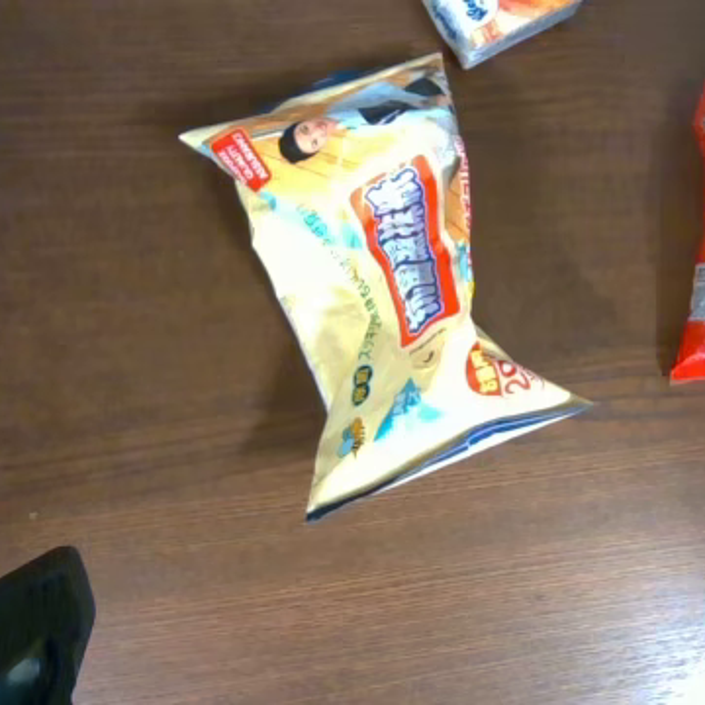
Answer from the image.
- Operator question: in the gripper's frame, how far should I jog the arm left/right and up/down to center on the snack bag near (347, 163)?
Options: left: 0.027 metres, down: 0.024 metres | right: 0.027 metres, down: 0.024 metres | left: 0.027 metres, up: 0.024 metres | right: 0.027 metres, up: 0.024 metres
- left: 0.027 metres, up: 0.024 metres
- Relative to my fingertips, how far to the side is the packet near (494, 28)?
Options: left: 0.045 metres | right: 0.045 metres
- right: 0.045 metres
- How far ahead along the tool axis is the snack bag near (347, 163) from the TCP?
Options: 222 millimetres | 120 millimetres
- 222 millimetres
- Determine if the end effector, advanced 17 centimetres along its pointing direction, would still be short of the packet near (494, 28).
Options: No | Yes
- Yes
